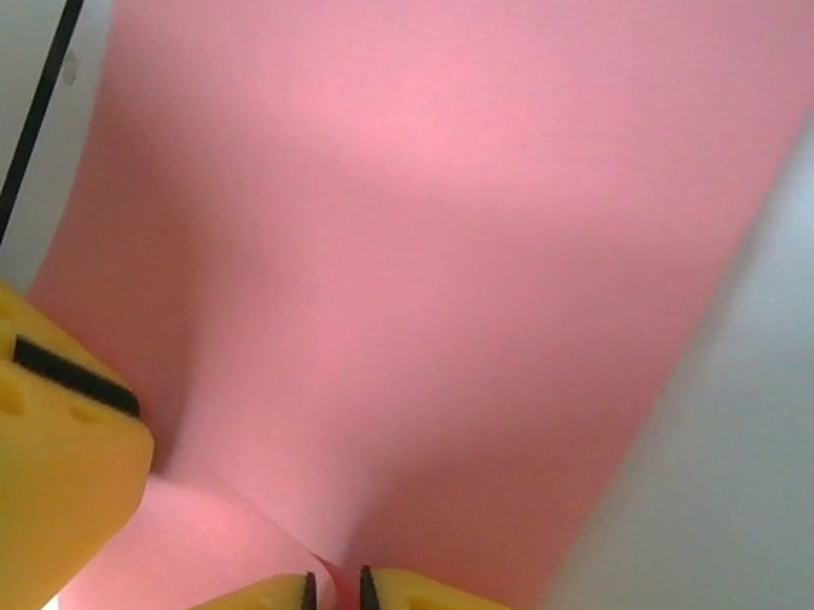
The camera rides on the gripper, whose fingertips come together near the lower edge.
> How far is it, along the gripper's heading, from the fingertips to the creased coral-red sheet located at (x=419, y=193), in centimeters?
approximately 3.2 cm
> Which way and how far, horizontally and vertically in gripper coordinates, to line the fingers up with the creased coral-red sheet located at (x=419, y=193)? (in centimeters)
1.2 cm to the right, 4.9 cm up
